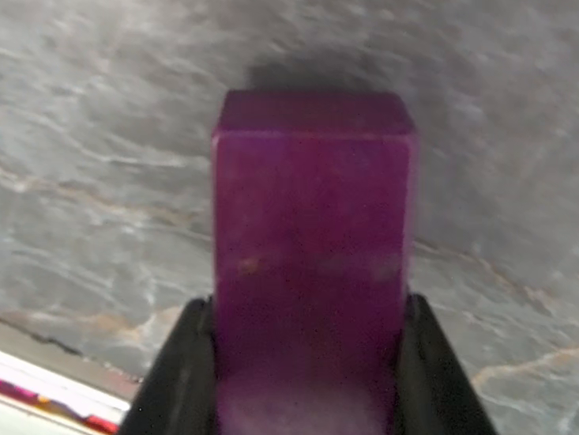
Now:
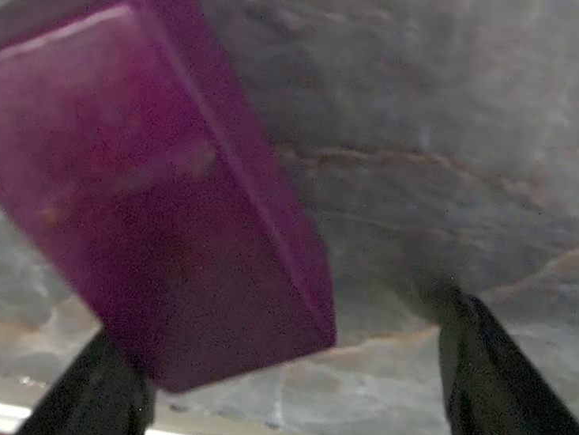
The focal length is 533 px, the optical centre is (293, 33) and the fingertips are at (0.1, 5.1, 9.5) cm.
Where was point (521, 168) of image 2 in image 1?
[542, 281]
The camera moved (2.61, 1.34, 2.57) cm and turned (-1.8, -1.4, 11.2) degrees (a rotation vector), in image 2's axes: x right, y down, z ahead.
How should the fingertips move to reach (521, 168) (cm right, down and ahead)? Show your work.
Same point in image 1: (542, 281)
Lens distortion: small
Corrected for the turn = (542, 281) rotated by (1.8, 1.4, -11.2) degrees = (597, 210)
Parallax in x = 597 − 521 = 76 px
Pixels from centre = 597 − 293 = 304 px
Depth = (focal length × move right − pixels from centre × move ahead) / parallax = (533 × 2.61 − 304 × 2.57) / 76 = (1391.13 − 781.28) / 76 = 609.85 / 76 = 8.0 cm
Right of the camera = (x − centre x) × depth / focal length = (521 − 293) × 8.0 / 533 = 3.4 cm
Down from the camera = (y − centre y) × depth / focal length = (168 − 33) × 8.0 / 533 = 2.0 cm
Offset = (right, down, depth) − fingertips = (3.4, 2.0, 8.0) − (0.1, 5.1, 9.5) = (3.3, -3.1, -1.5) cm
Would closing now pinch that exact spot? no
